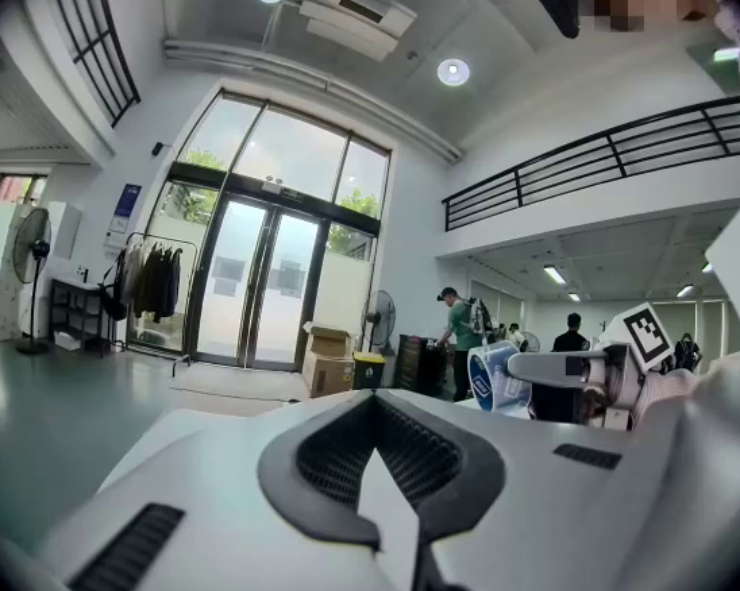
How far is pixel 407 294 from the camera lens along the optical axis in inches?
133.98

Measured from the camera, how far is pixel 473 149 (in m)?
3.416

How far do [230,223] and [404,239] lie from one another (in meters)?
2.734

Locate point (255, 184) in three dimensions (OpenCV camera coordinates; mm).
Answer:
(-1680, -1634, 2564)

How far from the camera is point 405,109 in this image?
3.344 m

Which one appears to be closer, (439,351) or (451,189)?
(439,351)

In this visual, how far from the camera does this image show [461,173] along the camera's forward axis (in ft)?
11.993

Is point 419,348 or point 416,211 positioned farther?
point 416,211

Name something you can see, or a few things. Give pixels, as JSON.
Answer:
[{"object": "roll", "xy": [486, 381]}]

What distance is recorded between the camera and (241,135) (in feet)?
8.045

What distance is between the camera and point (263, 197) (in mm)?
2631

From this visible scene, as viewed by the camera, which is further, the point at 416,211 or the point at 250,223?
the point at 416,211

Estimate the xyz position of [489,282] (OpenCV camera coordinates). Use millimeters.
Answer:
(2885, -305, 4524)

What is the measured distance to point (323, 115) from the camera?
2.959 metres

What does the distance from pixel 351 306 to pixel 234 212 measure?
89.72 inches

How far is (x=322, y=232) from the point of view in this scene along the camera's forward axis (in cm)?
306.9

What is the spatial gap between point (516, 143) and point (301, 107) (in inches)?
151.07

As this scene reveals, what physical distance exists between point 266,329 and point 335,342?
1.014m
